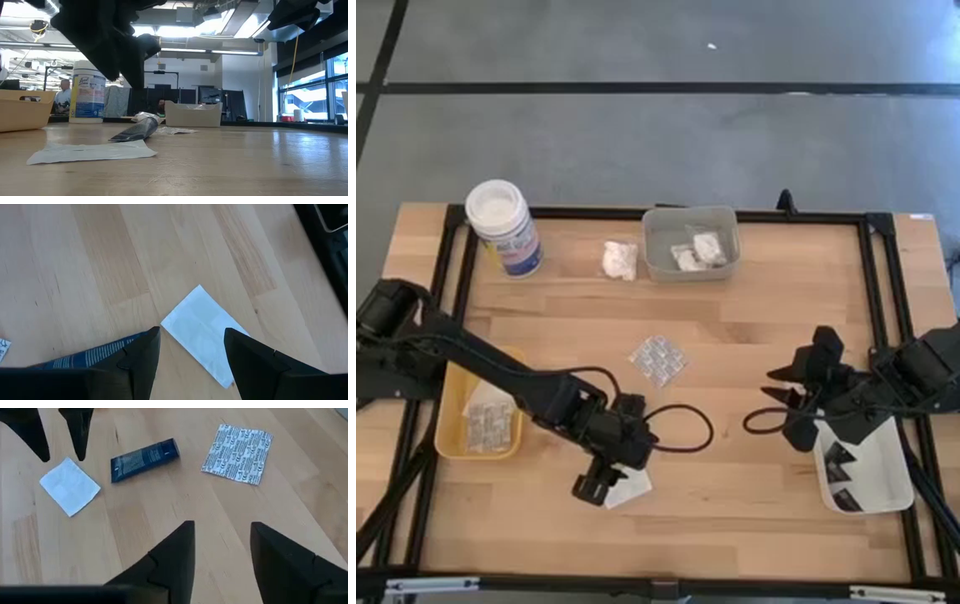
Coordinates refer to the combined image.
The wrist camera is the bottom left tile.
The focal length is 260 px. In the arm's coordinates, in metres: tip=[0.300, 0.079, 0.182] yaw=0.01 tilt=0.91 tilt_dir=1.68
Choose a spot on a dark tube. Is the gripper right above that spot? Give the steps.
Dark tube: at (144, 460)
Where the gripper would land: (234, 602)
Offset right in the picture ≈ -0.114 m
Offset up in the picture ≈ 0.180 m
Picture right, in the arm's axes = (cos(yaw), sin(yaw)) = (cos(0.01), sin(0.01)) = (1.000, 0.010)
Picture up, in the arm's axes = (-sin(yaw), cos(yaw)) = (-0.010, 1.000)
Move = offset right × picture right + offset up × picture up = -0.114 × (1.000, 0.010) + 0.180 × (-0.010, 1.000) = (-0.116, 0.179) m
New position = tip + move = (0.300, 0.079) + (-0.116, 0.179) = (0.184, 0.258) m
Distance to move = √((-0.116)² + 0.179²) = 0.213 m
Lined up (within 0.02 m)? 0.213 ≥ 0.02, so no
